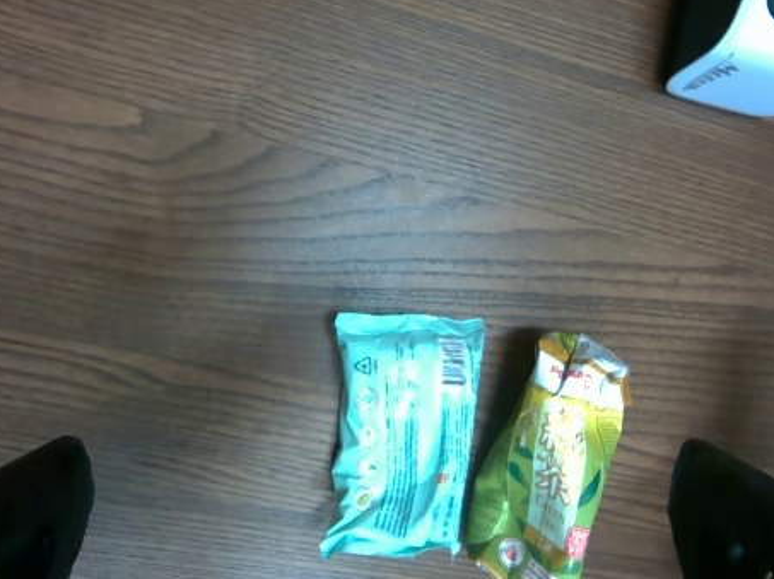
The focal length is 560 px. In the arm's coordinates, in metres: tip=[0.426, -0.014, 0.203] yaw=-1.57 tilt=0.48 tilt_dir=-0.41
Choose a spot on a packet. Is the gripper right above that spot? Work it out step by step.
Packet: pixel (410, 354)
Going straight down, the gripper lands at: (293, 330)
Gap right in the picture ≈ 0.059 m
Gap up in the picture ≈ -0.011 m
Picture right, in the arm's axes = (cos(yaw), sin(yaw)) = (cos(-1.57), sin(-1.57)) = (0.001, -1.000)
Picture up, in the arm's axes = (-sin(yaw), cos(yaw)) = (1.000, 0.001)
Move = gap right × picture right + gap up × picture up = 0.059 × (0.001, -1.000) + (-0.011) × (1.000, 0.001) = (-0.011, -0.059) m
Goal = tip + move = (0.426, -0.014) + (-0.011, -0.059) = (0.415, -0.073) m
Distance to move = √((-0.011)² + (-0.059)²) = 0.060 m
Lined up (within 0.02 m)? 0.060 ≥ 0.02, so no
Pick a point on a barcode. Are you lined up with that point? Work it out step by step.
Barcode: pixel (451, 347)
Going straight down, the gripper lands at: (293, 330)
Gap right in the picture ≈ 0.082 m
Gap up in the picture ≈ -0.008 m
Picture right, in the arm's axes = (cos(yaw), sin(yaw)) = (cos(-1.57), sin(-1.57)) = (0.001, -1.000)
Picture up, in the arm's axes = (-sin(yaw), cos(yaw)) = (1.000, 0.001)
Move = gap right × picture right + gap up × picture up = 0.082 × (0.001, -1.000) + (-0.008) × (1.000, 0.001) = (-0.008, -0.082) m
Goal = tip + move = (0.426, -0.014) + (-0.008, -0.082) = (0.418, -0.096) m
Distance to move = √((-0.008)² + (-0.082)²) = 0.082 m
Lined up (within 0.02 m)? 0.082 ≥ 0.02, so no
